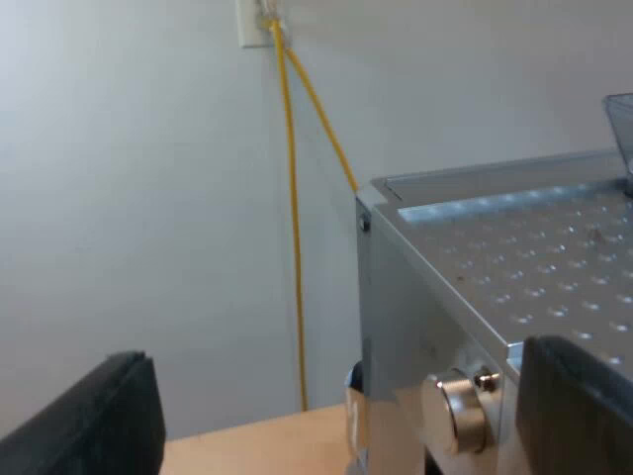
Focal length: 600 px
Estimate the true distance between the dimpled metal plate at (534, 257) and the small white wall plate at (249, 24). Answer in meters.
~0.777 meters

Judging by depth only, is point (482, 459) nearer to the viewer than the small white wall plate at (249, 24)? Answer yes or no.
yes

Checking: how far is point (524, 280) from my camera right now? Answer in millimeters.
That's 288 millimeters.

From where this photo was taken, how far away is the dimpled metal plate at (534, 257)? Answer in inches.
12.2 inches from the camera.

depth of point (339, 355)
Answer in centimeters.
About 126.4 centimeters from the camera.

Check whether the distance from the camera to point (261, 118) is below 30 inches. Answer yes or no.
no

